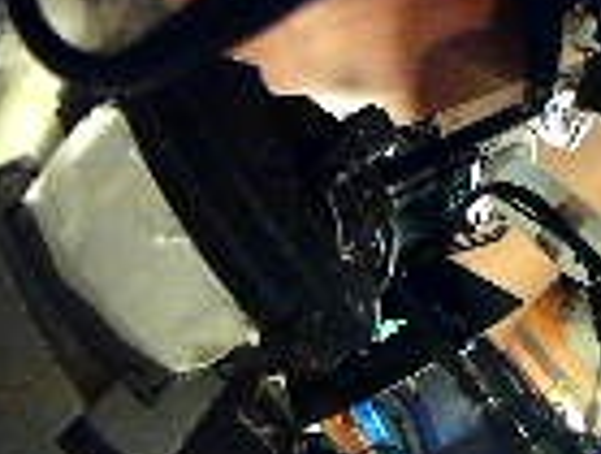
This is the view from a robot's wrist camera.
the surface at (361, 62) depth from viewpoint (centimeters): 21.9
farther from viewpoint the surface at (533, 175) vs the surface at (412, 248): surface at (412, 248)
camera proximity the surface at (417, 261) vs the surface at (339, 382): surface at (339, 382)
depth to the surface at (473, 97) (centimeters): 27.0
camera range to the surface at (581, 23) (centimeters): 22.1
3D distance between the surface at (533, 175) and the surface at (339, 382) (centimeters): 40.0
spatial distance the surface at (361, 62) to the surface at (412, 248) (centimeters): 35.7
